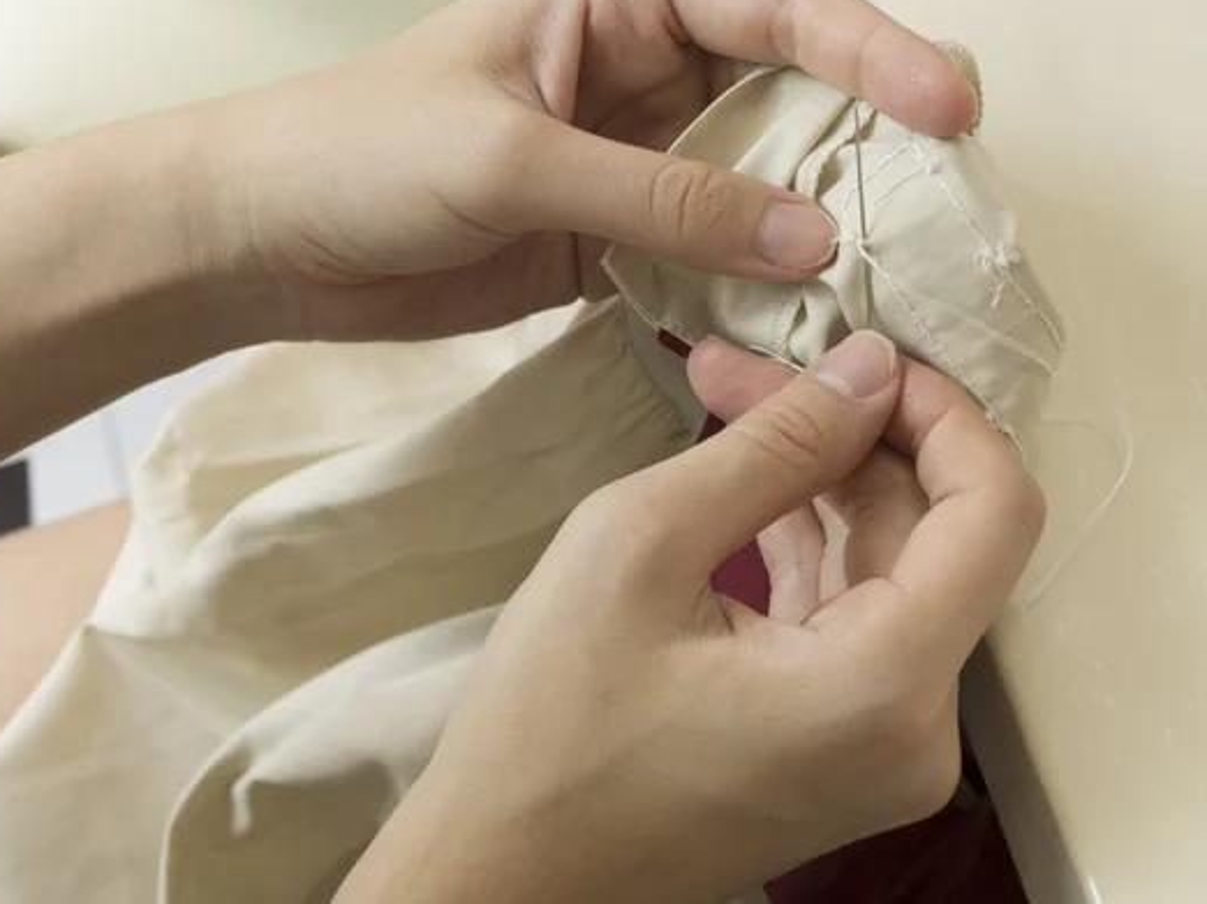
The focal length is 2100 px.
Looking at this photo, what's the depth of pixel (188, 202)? 18.3 inches
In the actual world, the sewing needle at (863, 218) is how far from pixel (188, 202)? 6.1 inches
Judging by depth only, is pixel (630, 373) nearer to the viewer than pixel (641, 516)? nope
